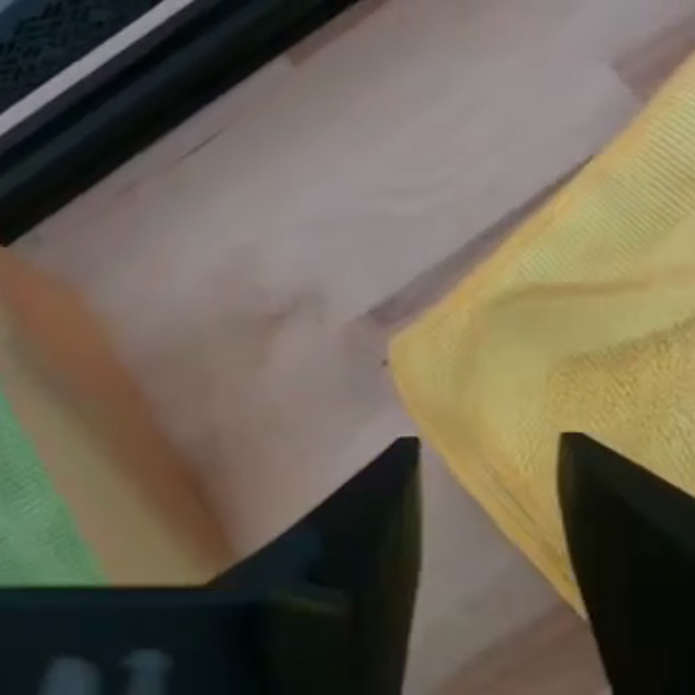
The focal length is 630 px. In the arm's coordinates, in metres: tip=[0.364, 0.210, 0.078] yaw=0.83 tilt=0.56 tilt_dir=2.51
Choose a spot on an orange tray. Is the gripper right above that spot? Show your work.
Orange tray: pixel (56, 387)
Going straight down, the gripper lands at: (483, 473)
Offset right in the picture: about -0.108 m
Offset up in the picture: about 0.022 m
Picture right, in the arm's axes = (cos(yaw), sin(yaw)) = (cos(0.83), sin(0.83)) = (0.675, 0.738)
Picture up, in the arm's axes = (-sin(yaw), cos(yaw)) = (-0.738, 0.675)
Move = offset right * picture right + offset up * picture up = -0.108 * (0.675, 0.738) + 0.022 * (-0.738, 0.675) = (-0.089, -0.065) m
Target = tip + move = (0.364, 0.210) + (-0.089, -0.065) = (0.275, 0.145) m
Distance to move = sqrt((-0.089)^2 + (-0.065)^2) = 0.110 m
Lined up (within 0.02 m)? 0.110 >= 0.02, so no
